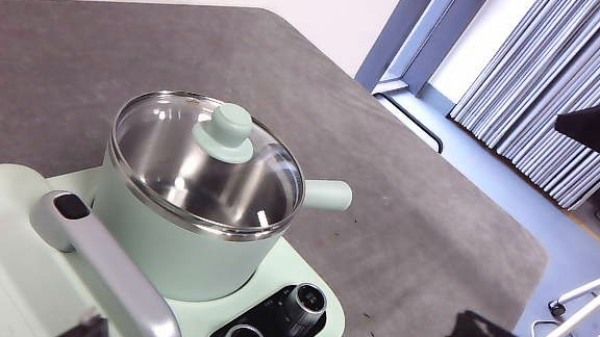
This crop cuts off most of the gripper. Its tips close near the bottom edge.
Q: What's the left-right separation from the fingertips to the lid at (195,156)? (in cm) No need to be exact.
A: left: 7
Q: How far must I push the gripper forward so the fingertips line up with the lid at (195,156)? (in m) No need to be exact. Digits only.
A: 0.24
